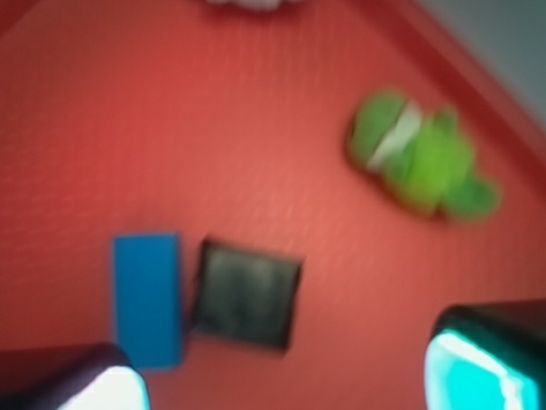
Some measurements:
I need to know if the surface at <408, 232> is closer than 10 in to the camera. (Y/N)
Y
Depth estimate for the plush animal seen at <421, 162>, please. Use inches.
6.6
At what distance from the camera does the surface at <427, 126> appear in inches?
6.8
How much distance separates the camera from the surface at <36, 306> in inches?
7.0
Need depth of the surface at <503, 135> from the camera. Use inches.
7.7
How far would I have to move to get from the plush animal seen at <421, 162> to the surface at <219, 169> in a straight line in inches?
3.8
